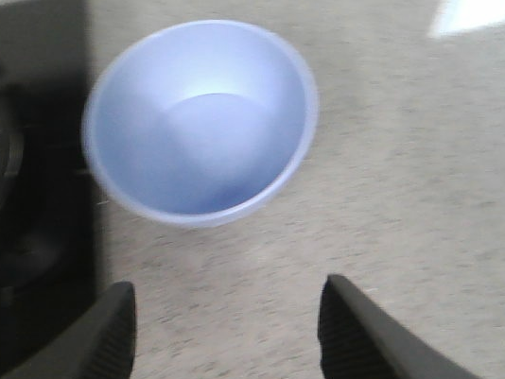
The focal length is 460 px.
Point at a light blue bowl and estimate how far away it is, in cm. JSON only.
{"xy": [200, 124], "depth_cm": 37.2}
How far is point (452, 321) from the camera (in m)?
0.303
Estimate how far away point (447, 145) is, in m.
0.352
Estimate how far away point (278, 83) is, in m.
0.323
